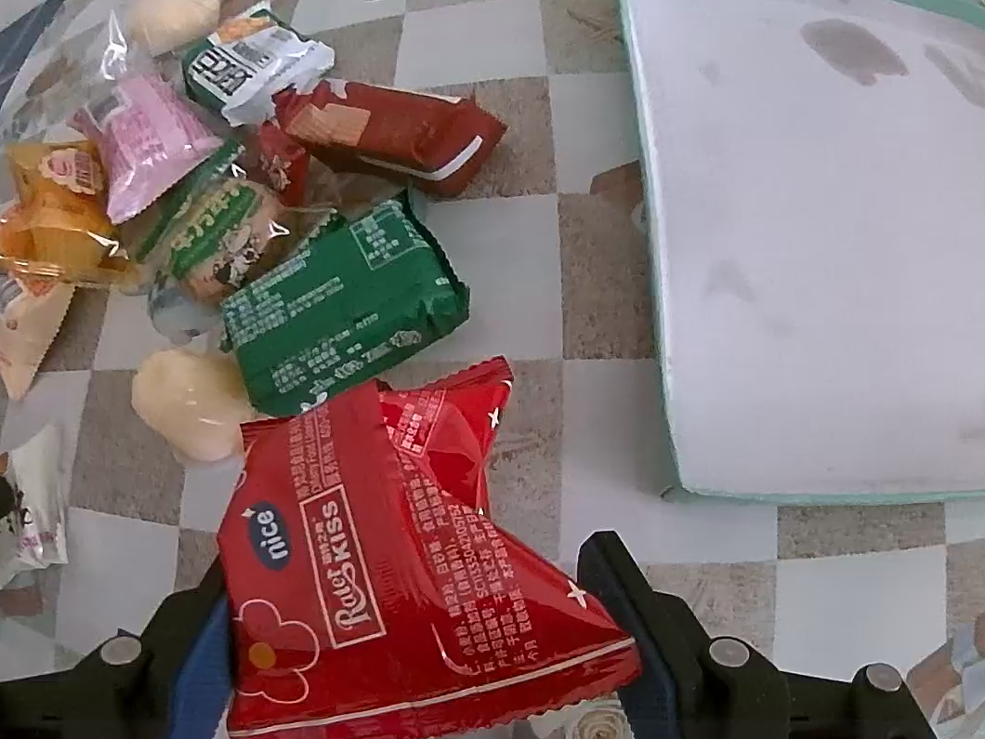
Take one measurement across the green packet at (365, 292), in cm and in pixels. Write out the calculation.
Actual size ≈ 7.0 cm
Opposite edges: (241, 369), (439, 247)
Size in the image = √((439 - 241)² + (369 - 247)²) = 233 px
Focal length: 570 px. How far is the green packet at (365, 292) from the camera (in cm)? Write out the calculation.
Depth = focal length · actual size / size in the image = 570 · 7.0 / 233 = 17.1 cm
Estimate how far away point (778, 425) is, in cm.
14.1
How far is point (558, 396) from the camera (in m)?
0.164
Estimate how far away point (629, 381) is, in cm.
15.9
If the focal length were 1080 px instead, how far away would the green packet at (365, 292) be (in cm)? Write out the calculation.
Depth = focal length · actual size / size in the image = 1080 · 7.0 / 233 = 32.4 cm
